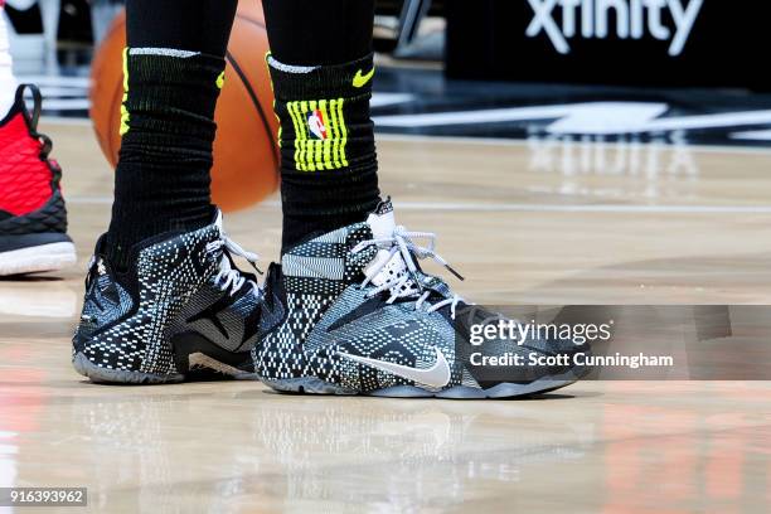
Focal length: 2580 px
So how far away from us is the nike swoosh logo at (412, 373) in this picture? In cm, please.

248

So how far away from us is the black crew sock at (163, 146) in this picture? In cm, please.

255

So how far away from us is the basketball shoe at (386, 324) in this picture? In cm, please.

251

So how far away from us is the shoe tongue at (383, 255) in this picture? In cm, please.

252

